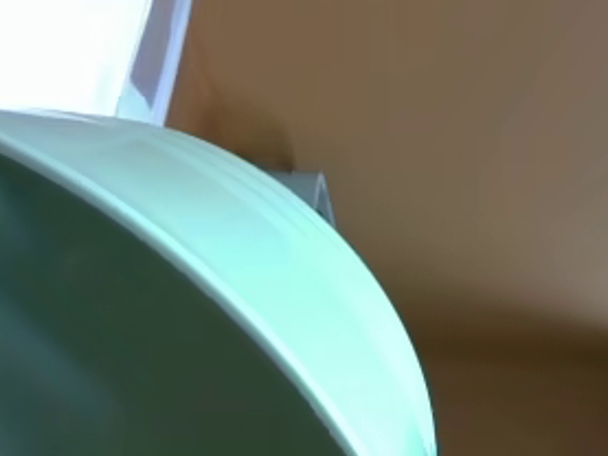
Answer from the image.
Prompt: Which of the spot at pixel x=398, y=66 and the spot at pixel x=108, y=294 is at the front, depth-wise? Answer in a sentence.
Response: Of the spot at pixel x=398, y=66 and the spot at pixel x=108, y=294, the lower depth value goes to the spot at pixel x=108, y=294.

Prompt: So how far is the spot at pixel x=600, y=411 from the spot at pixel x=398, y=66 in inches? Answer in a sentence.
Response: The segment joining the spot at pixel x=600, y=411 and the spot at pixel x=398, y=66 has a length of 30.6 inches.

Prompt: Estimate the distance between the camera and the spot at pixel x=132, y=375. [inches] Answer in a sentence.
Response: Looking through the camera, the spot at pixel x=132, y=375 is about 4.9 inches away.

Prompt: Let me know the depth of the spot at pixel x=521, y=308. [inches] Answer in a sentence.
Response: As far as I can tell, the spot at pixel x=521, y=308 is 40.9 inches from the camera.

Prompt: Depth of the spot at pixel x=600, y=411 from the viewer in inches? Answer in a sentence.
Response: Looking through the camera, the spot at pixel x=600, y=411 is about 44.3 inches away.

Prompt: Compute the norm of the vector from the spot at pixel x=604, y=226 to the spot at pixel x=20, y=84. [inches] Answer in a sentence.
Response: The distance of the spot at pixel x=604, y=226 from the spot at pixel x=20, y=84 is about 27.6 inches.

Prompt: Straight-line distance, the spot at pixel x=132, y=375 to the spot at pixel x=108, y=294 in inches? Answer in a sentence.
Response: The estimated distance from the spot at pixel x=108, y=294 to the spot at pixel x=132, y=375 is 0.6 inches.

